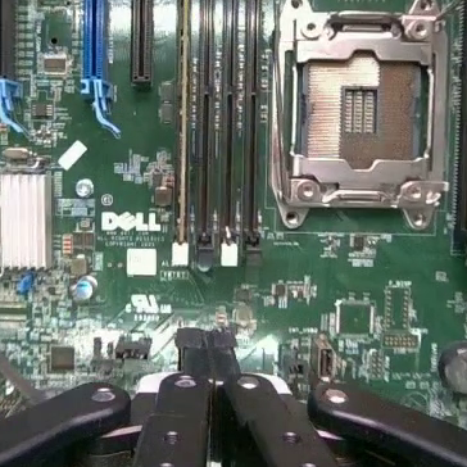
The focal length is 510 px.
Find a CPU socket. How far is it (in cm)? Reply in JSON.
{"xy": [361, 76], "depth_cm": 21.9}
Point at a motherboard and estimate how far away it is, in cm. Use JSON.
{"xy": [230, 114], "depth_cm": 22.2}
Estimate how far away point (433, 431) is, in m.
0.09
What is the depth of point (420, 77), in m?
0.22
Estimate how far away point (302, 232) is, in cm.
22.6
